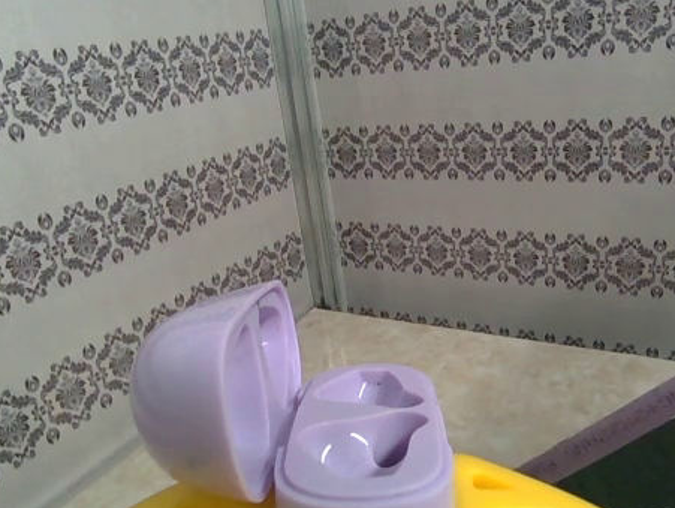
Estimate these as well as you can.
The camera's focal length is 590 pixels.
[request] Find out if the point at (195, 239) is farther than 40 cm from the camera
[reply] Yes.
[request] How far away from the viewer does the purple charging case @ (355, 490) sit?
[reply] 6 cm.
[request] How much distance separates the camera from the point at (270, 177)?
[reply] 79 cm.
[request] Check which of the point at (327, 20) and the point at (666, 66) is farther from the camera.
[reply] The point at (327, 20).
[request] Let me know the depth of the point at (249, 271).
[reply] 77 cm.
